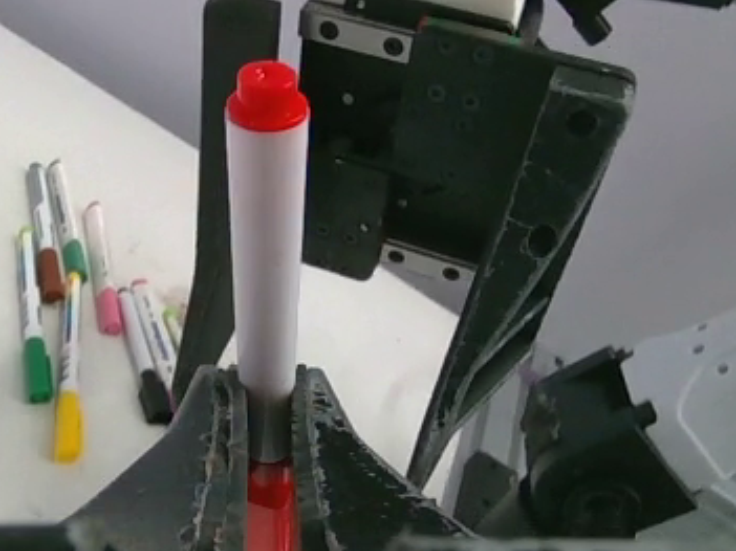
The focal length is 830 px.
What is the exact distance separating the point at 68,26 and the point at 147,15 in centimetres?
8.5

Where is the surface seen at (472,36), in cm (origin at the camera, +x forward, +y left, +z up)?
(22.8, -2.8, 6.5)

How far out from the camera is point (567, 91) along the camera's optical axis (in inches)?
8.62

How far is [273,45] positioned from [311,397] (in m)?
0.140

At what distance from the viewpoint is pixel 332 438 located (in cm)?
10.6

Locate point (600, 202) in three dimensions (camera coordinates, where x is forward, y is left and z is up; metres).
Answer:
(0.694, -0.187, 0.059)

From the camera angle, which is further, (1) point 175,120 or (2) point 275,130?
(1) point 175,120

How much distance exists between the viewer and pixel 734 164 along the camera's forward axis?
65.8cm

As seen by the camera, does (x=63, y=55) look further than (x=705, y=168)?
Yes

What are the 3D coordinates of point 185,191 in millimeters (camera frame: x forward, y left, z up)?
(646, 146, 67)

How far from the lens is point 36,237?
0.498 m

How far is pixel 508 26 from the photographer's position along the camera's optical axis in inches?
9.25

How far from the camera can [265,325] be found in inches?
4.71

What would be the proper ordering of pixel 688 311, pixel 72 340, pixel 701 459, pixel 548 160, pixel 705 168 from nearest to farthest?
pixel 548 160
pixel 701 459
pixel 72 340
pixel 705 168
pixel 688 311

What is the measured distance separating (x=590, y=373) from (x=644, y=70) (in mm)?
307

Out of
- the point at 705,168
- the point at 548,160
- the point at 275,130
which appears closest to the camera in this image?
the point at 275,130

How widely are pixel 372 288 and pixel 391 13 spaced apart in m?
0.447

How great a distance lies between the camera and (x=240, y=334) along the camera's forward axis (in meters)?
0.123

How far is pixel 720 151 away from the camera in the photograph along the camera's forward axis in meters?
0.656

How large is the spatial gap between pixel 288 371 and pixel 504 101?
134 mm

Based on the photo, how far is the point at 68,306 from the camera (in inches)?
18.13

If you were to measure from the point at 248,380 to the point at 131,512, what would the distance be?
5.0 cm
